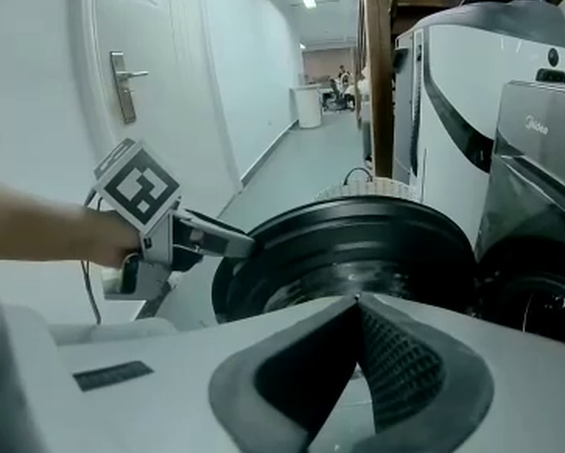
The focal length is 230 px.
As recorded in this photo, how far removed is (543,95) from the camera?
5.04 inches

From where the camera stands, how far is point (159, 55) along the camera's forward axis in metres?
1.140

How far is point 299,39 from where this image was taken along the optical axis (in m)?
3.560

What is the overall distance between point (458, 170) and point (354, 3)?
14.591 feet

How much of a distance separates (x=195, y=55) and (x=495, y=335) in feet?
6.436

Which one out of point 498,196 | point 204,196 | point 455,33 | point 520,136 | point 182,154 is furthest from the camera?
point 204,196

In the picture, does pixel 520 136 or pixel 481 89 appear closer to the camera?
pixel 520 136

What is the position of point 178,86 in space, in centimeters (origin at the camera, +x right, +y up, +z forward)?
(-70.1, 82.1, 133.7)

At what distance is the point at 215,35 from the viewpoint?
1.609 meters

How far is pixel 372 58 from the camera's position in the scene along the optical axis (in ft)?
3.852

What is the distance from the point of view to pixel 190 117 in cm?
148.5

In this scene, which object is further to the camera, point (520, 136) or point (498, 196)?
point (498, 196)

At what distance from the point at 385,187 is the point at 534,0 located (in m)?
0.883

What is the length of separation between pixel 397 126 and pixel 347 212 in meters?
0.844

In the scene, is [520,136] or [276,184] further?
[276,184]

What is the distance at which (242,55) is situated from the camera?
206.3 cm

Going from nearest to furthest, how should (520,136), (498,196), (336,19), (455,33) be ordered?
1. (520,136)
2. (498,196)
3. (455,33)
4. (336,19)

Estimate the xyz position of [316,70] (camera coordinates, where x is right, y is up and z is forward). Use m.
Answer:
(0.493, 2.913, 3.837)

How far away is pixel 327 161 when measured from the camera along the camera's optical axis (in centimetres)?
231.3

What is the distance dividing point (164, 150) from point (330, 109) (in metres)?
3.730

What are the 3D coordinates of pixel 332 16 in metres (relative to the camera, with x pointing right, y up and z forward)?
(0.628, 3.706, 3.135)

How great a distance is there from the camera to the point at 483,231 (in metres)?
0.336

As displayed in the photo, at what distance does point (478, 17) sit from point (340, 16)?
167.46 inches
